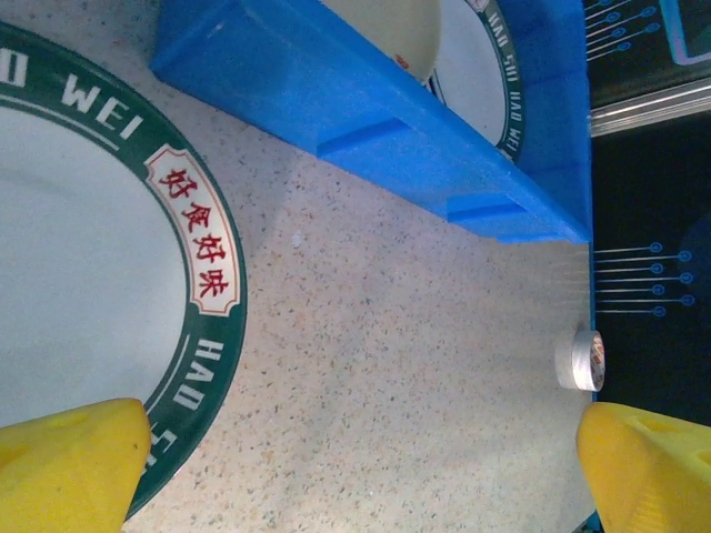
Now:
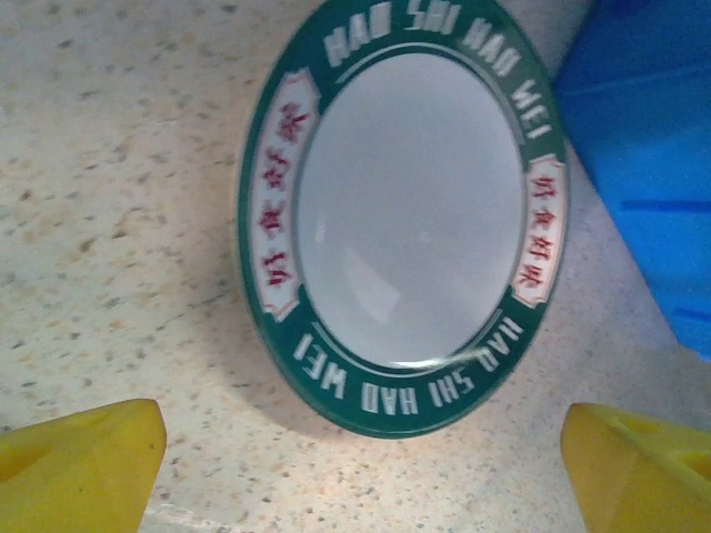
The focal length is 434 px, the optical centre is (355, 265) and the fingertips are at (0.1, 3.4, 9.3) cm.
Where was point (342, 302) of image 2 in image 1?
out of view
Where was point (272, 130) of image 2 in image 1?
out of view
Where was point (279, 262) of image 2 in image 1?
out of view
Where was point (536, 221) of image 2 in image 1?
[190, 222]
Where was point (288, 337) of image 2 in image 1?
out of view
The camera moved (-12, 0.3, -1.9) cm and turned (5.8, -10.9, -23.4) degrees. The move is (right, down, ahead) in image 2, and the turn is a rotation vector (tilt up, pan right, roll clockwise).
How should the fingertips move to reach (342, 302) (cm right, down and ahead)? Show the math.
In image 1: out of view, so can't triangulate
Depth by eye ≈ 16.2 cm
Right of the camera = (x - centre x) · depth / focal length = (342 - 355) · 16.2 / 434 = -0.5 cm
Down from the camera = (y - centre y) · depth / focal length = (302 - 265) · 16.2 / 434 = 1.4 cm
Offset = (right, down, depth) - fingertips = (-0.5, 1.4, 16.2) - (0.1, 3.4, 9.3) = (-0.6, -2.0, 6.9) cm
Between the fingers? no
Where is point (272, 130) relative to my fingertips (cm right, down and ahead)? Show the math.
In image 1: out of view, so can't triangulate
Depth by eye ≈ 12.8 cm
Right of the camera = (x - centre x) · depth / focal length = (272 - 355) · 12.8 / 434 = -2.4 cm
Down from the camera = (y - centre y) · depth / focal length = (130 - 265) · 12.8 / 434 = -4.0 cm
Offset = (right, down, depth) - fingertips = (-2.4, -4.0, 12.8) - (0.1, 3.4, 9.3) = (-2.5, -7.4, 3.5) cm
Between the fingers? no
